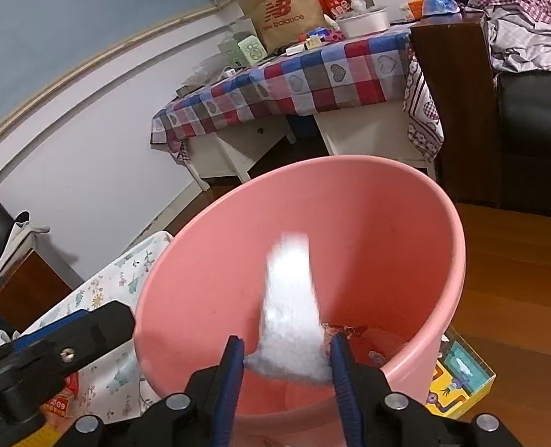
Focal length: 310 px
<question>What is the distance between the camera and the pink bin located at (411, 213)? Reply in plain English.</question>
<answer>Relative to the camera, the pink bin located at (411, 213) sits at a depth of 21 centimeters.</answer>
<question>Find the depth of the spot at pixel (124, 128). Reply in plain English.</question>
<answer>The photo places the spot at pixel (124, 128) at a depth of 140 centimeters.</answer>
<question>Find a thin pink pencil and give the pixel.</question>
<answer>I can't answer that: there isn't a thin pink pencil in the photo.</answer>
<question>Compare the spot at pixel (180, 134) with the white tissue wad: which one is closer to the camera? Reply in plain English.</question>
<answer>Of the spot at pixel (180, 134) and the white tissue wad, the camera is closer to the white tissue wad.</answer>
